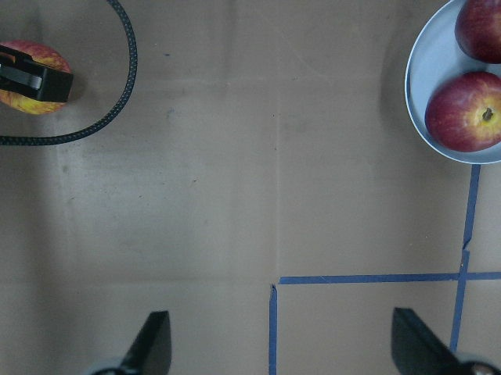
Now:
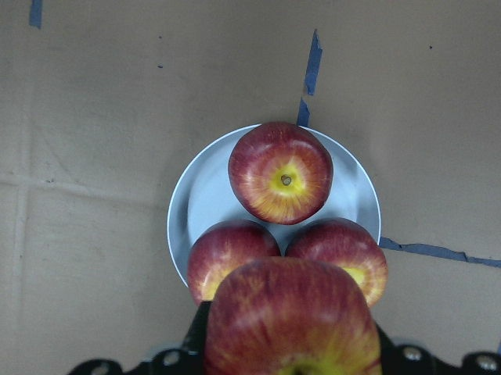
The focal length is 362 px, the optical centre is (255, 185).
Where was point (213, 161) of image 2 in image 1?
[427, 35]
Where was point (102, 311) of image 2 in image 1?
[344, 184]
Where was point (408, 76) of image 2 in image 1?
out of view
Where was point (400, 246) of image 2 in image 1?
out of view
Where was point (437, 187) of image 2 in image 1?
out of view
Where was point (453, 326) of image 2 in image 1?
out of view
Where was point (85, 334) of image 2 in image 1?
[331, 207]
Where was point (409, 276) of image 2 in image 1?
out of view
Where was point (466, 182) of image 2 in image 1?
out of view
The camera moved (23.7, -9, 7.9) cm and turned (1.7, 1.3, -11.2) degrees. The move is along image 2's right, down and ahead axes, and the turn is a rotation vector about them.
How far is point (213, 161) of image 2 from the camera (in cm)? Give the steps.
Same point in image 1: (427, 35)
Lens distortion: small
Corrected for the turn = (427, 35) rotated by (-1.7, -1.3, 11.2) degrees = (440, 83)
Parallax in x = 440 - 213 = 227 px
Pixels from centre = 440 - 255 = 185 px
Depth = (focal length × move right - pixels from centre × move ahead) / parallax = (362 × 23.7 - 185 × 7.9) / 227 = (8579.4 - 1461.5) / 227 = 7117.9 / 227 = 31.4 cm
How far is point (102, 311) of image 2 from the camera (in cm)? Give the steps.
Same point in image 1: (344, 184)
Lens distortion: small
Corrected for the turn = (344, 184) rotated by (-1.7, -1.3, 11.2) degrees = (333, 211)
Parallax in x = 333 - 102 = 231 px
Pixels from centre = 333 - 255 = 78 px
Depth = (focal length × move right - pixels from centre × move ahead) / parallax = (362 × 23.7 - 78 × 7.9) / 231 = (8579.4 - 616.2) / 231 = 7963.2 / 231 = 34.5 cm
